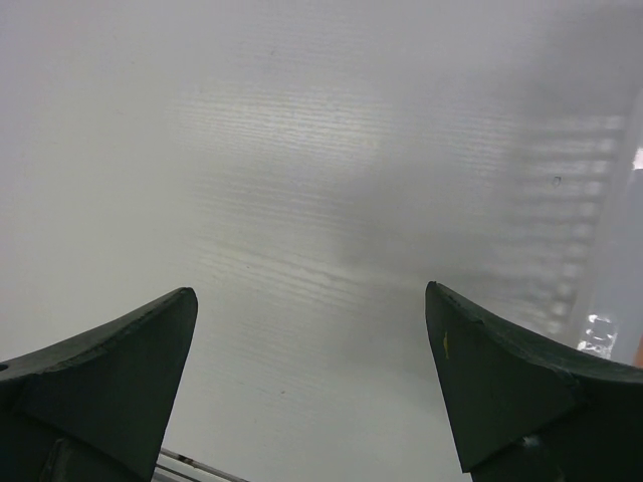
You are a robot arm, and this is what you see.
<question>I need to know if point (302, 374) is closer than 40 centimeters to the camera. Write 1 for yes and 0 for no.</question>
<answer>1</answer>
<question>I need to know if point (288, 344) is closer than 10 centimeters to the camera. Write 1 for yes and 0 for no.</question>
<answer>0</answer>
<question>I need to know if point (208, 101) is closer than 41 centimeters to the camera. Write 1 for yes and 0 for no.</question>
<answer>1</answer>
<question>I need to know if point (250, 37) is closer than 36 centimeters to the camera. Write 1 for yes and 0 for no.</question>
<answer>1</answer>
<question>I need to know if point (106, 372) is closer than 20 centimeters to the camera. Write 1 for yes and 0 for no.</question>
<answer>1</answer>
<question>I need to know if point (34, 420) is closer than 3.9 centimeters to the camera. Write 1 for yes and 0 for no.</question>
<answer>0</answer>
